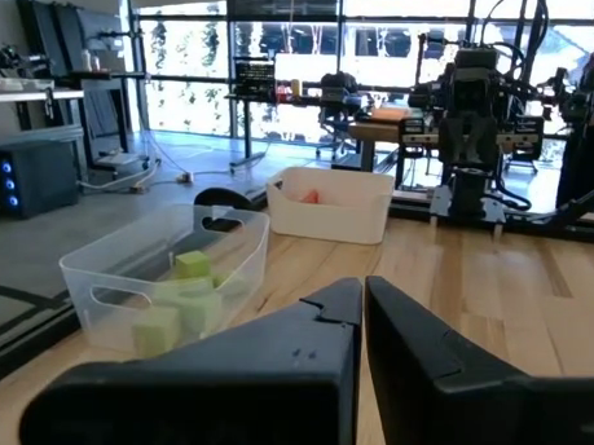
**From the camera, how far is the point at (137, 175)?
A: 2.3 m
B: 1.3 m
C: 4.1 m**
C

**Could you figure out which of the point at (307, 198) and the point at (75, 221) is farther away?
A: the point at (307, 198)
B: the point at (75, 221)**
B

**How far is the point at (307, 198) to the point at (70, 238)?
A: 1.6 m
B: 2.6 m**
B

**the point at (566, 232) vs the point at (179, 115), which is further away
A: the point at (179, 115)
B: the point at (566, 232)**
A

